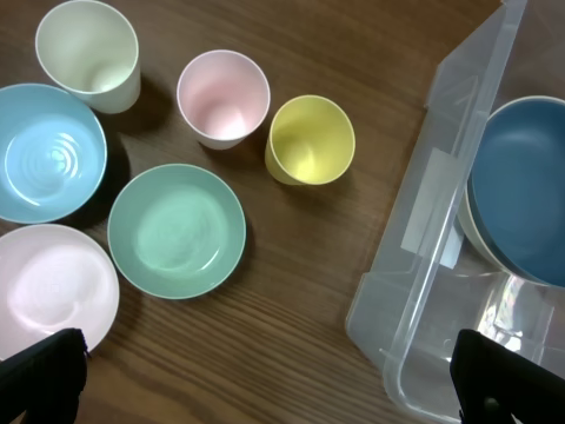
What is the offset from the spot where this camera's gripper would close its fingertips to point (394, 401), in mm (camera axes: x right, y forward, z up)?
(85, 182, -103)

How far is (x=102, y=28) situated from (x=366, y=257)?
333 millimetres

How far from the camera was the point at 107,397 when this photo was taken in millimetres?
352

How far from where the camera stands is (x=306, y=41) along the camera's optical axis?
16.55 inches

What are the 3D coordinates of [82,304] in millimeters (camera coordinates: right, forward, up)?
(-188, 352, -87)

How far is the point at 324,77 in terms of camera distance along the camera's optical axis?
1.383 feet

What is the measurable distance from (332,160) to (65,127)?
257 mm

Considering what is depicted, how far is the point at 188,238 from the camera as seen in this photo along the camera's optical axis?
377mm

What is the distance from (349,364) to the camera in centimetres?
40.4

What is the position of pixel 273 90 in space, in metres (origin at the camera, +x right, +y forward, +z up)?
(-0.010, 0.409, 0.130)

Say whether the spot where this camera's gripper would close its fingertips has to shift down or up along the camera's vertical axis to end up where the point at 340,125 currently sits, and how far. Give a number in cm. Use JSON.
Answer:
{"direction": "up", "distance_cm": 11.1}

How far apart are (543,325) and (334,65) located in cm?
38.9

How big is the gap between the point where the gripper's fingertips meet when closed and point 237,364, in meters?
0.311

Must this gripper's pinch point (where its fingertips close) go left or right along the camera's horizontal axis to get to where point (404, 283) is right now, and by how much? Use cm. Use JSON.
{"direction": "right", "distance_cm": 10.2}

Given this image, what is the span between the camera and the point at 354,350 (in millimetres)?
406

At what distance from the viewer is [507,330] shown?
1.461 feet

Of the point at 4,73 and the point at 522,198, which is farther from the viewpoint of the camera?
the point at 522,198

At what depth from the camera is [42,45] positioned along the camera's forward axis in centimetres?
29.5

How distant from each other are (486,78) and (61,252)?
1.315ft

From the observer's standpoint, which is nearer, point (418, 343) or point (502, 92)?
point (418, 343)

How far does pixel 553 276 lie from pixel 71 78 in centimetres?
51.7

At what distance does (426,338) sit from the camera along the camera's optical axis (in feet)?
1.391

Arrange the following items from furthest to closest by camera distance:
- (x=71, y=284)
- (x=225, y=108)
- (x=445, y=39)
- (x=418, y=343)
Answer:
(x=445, y=39) > (x=418, y=343) > (x=225, y=108) > (x=71, y=284)

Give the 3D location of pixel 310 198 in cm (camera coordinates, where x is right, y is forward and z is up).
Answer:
(2.9, 40.8, 1.4)

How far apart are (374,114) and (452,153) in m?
0.132

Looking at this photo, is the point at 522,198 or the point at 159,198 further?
the point at 522,198

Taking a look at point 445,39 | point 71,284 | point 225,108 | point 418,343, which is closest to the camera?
point 71,284
